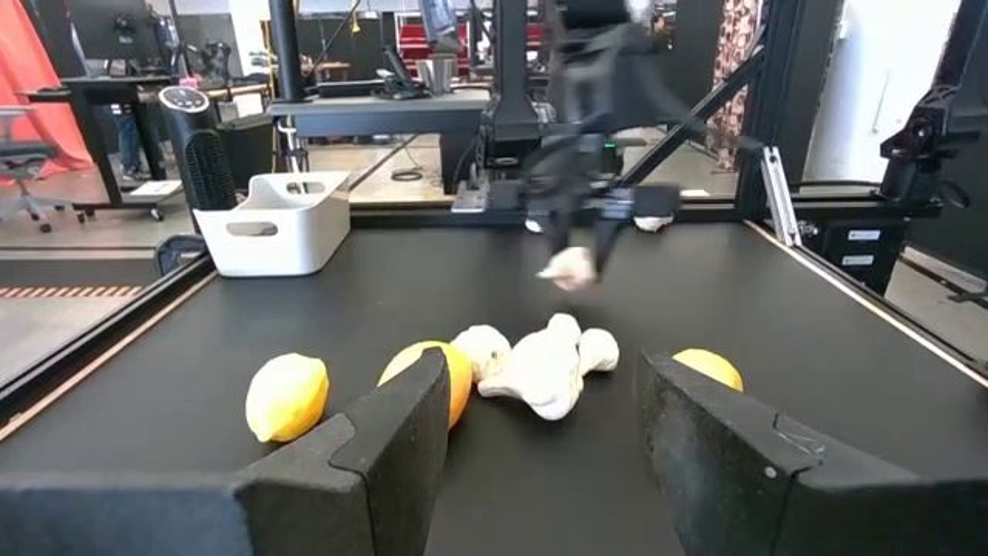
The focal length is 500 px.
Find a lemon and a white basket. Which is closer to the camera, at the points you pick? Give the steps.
Lemon: at (289, 385), depth ~ 32.8 cm
White basket: at (272, 238), depth ~ 58.1 cm
Compare the depths: 32.8 < 58.1
Closer to the camera: lemon
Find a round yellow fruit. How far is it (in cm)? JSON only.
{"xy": [460, 369], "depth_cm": 34.4}
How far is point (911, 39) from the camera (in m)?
2.960
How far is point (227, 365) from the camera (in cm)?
42.7
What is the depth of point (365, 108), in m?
1.049
